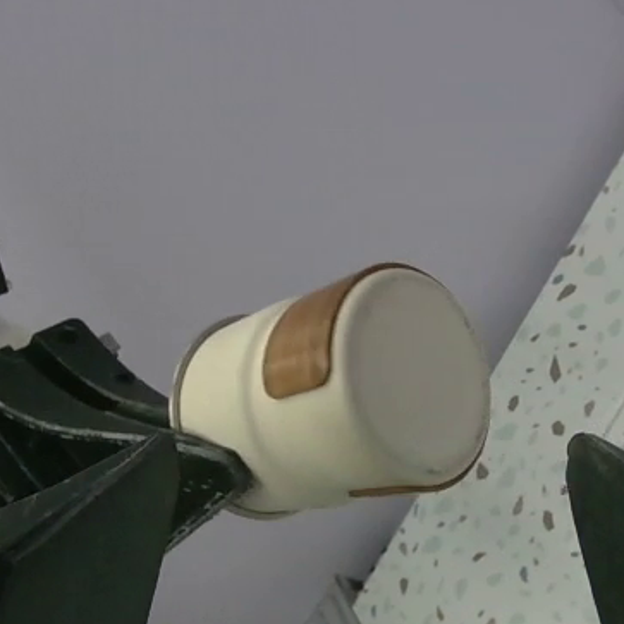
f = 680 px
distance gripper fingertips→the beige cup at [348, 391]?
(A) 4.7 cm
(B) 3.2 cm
(B)
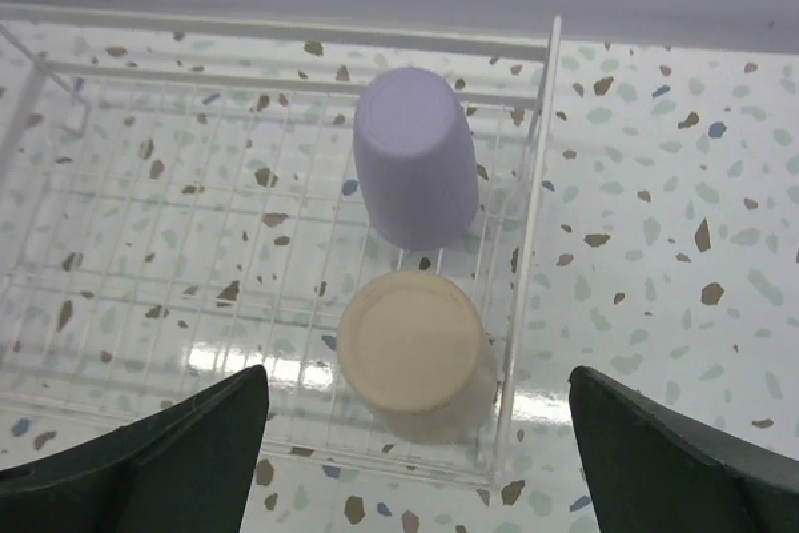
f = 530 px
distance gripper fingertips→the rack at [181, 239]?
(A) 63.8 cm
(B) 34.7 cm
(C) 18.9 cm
(B)
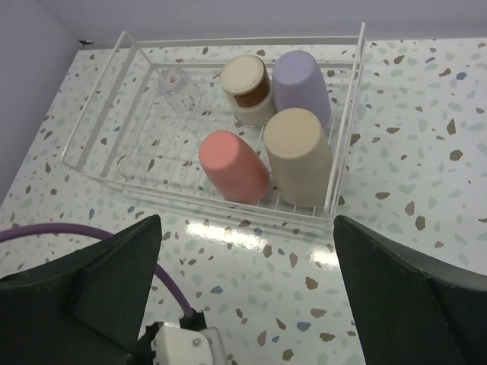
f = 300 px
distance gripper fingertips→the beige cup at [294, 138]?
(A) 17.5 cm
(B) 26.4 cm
(A)
